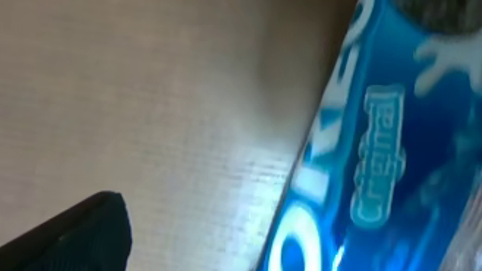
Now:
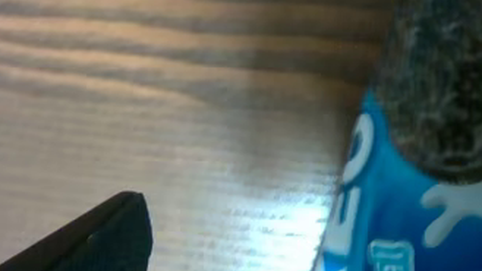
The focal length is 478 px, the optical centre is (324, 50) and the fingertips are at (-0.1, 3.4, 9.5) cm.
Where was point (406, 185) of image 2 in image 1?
[402, 39]
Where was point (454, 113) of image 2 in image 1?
out of view
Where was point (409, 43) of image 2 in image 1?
out of view
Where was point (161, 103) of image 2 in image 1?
out of view
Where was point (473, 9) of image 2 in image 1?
out of view
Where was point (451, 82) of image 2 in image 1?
out of view
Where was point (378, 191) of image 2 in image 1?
[376, 45]
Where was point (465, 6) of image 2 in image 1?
out of view
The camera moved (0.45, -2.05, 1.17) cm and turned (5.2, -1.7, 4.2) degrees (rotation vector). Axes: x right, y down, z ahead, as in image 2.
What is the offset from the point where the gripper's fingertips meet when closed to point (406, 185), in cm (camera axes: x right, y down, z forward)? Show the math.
Match in image 1: (402, 39)
Lens distortion: small
Without the rotation = (402, 39) rotated by (-5.2, 1.7, -4.2) degrees = (417, 76)
Disparity in y = 76 - 185 = -109 px
Pixels from centre = 76 - 50 = 26 px
Depth = (focal length * move down - pixels from centre * move ahead) / disparity = (478 * (-2.05) - 26 * 1.17) / (-109) = (-979.9 - 30.42) / (-109) = -1010.32 / (-109) = 9.3 cm
Right of the camera = (x - centre x) * depth / focal length = (406 - 324) * 9.3 / 478 = 1.6 cm
Down from the camera = (y - centre y) * depth / focal length = (185 - 50) * 9.3 / 478 = 2.6 cm
From the fingertips = (right, down, depth) - fingertips = (1.6, 2.6, 9.3) - (-0.1, 3.4, 9.5) = (1.7, -0.8, -0.2) cm
Would the fingertips close on that exact spot? yes
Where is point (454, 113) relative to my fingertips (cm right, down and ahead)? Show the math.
Match in image 1: out of view, so can't triangulate
Depth by eye ≈ 9.2 cm
Right of the camera = (x - centre x) * depth / focal length = (454 - 324) * 9.2 / 478 = 2.5 cm
Down from the camera = (y - centre y) * depth / focal length = (113 - 50) * 9.2 / 478 = 1.2 cm
From the fingertips = (right, down, depth) - fingertips = (2.5, 1.2, 9.2) - (-0.1, 3.4, 9.5) = (2.6, -2.2, -0.3) cm
Would the fingertips close on that exact spot? no
